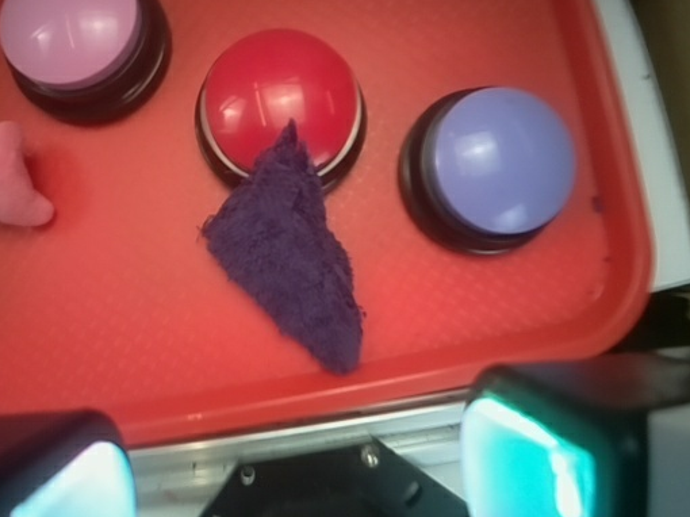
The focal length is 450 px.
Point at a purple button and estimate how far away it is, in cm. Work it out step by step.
Position in the image: (501, 163)
Opposite edges: (448, 109), (555, 216)
Size in pixels = sqrt((555 - 448)^2 + (216 - 109)^2) = 151 px
Real size: about 7.3 cm
Depth = focal length * real size / size in pixels = 450 * 7.3 / 151 = 21.8 cm
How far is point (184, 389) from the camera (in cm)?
23.5
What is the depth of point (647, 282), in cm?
23.2
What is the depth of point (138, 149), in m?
0.24
